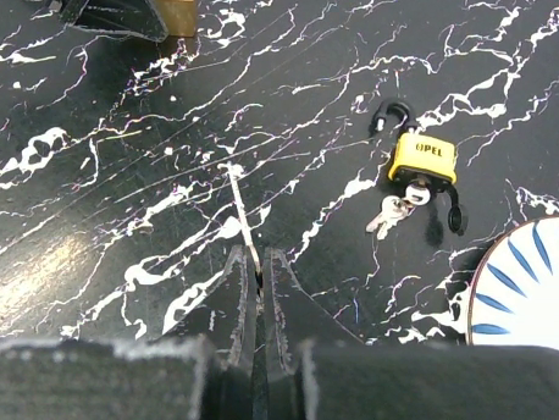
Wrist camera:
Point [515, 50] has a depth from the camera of 472 millimetres.
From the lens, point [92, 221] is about 352 millimetres away.
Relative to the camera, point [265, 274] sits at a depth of 124 millimetres.
